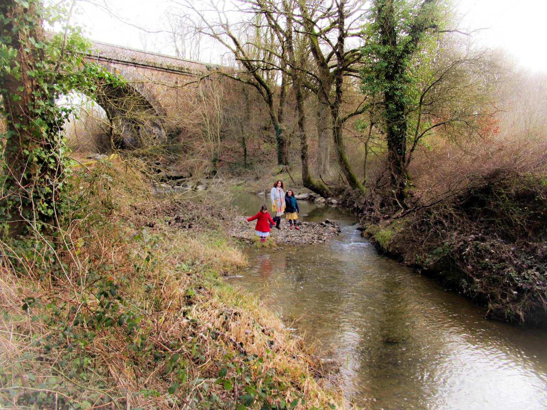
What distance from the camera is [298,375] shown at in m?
4.27

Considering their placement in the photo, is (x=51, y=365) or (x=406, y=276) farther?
(x=406, y=276)

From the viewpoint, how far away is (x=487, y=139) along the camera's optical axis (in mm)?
9875

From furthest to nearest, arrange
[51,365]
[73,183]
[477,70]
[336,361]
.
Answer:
1. [477,70]
2. [73,183]
3. [336,361]
4. [51,365]

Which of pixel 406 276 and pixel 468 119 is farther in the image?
pixel 468 119

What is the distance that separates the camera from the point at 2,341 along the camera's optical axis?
113 inches

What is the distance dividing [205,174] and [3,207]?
14.8 metres

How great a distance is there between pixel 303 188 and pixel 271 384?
21676 millimetres

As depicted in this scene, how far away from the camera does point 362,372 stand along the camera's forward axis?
4.90 m

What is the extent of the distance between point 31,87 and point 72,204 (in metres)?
1.92

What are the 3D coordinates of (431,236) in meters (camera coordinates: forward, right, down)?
(9.28, 4.45, 0.90)

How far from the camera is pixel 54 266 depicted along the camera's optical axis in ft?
16.0

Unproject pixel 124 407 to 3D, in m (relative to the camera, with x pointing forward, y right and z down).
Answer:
(2.81, -1.27, 1.73)

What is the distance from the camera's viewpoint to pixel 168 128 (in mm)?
11109

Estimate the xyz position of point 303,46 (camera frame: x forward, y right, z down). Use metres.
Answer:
(15.85, 1.42, -7.62)

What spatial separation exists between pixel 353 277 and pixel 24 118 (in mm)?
7681

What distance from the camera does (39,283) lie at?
170 inches

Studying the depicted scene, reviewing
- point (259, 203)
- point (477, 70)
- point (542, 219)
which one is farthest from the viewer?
point (259, 203)

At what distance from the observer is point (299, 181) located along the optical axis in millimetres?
25594

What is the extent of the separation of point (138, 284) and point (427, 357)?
485 cm

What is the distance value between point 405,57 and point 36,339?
13612mm

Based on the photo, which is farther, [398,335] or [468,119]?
[468,119]

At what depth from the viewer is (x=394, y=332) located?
603 centimetres
